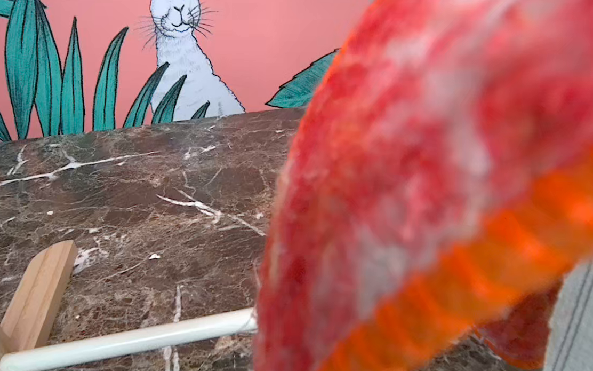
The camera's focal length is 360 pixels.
Operator: Check whether the distance from the camera to pixel (198, 236) is below 20 centimetres. (Y/N)
Robot: N
Operator: Check whether the distance from the camera to pixel (307, 73) is below 41 centimetres. (Y/N)
Robot: N
Operator: Check whether the distance from the camera to pixel (135, 223) is below 77 centimetres. (Y/N)
Robot: Y
